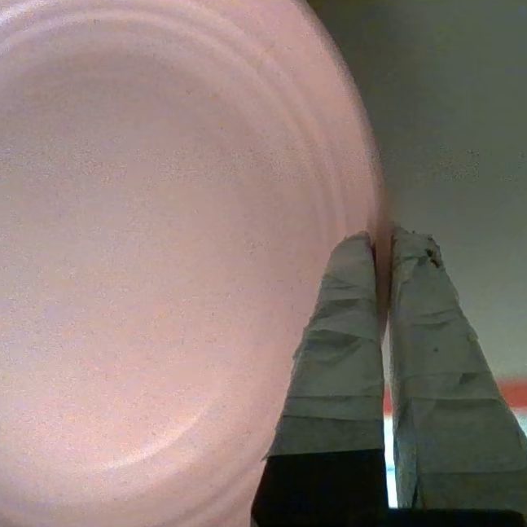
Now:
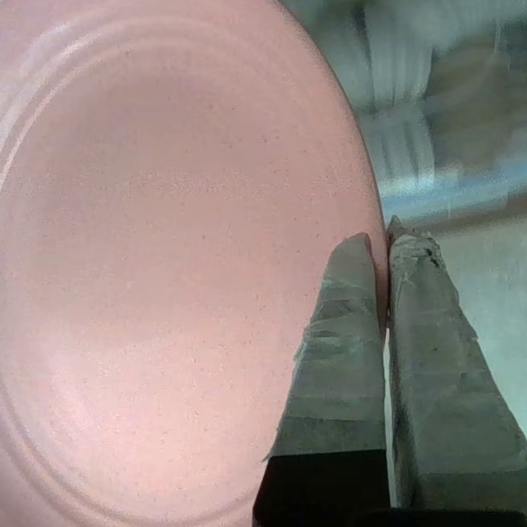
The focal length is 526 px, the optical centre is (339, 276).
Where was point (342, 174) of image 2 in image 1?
moved
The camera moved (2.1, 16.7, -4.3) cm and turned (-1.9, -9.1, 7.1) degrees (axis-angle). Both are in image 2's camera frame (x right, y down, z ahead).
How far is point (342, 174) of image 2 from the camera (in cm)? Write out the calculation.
In image 1: it moved, so can't triangulate
Estimated depth ≈ 14.6 cm
